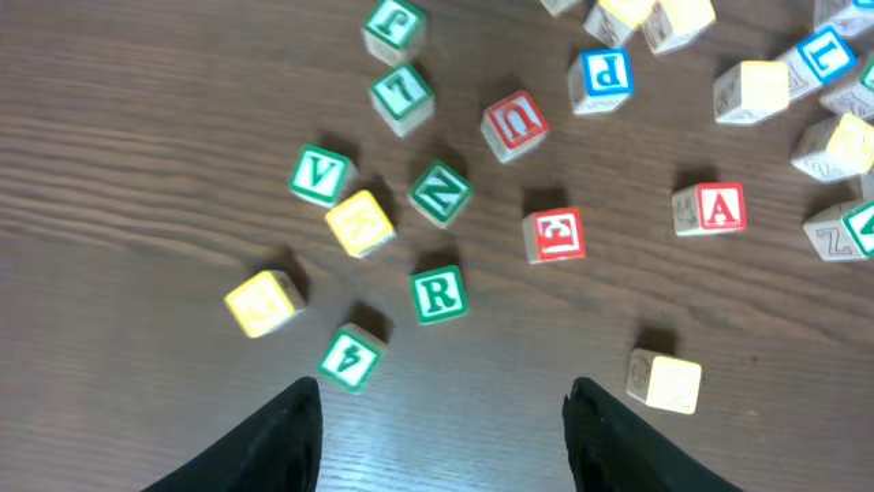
Q1. Are the gripper fingertips closer than 40 centimetres to the yellow-edged block at (359,223)?
A1. Yes

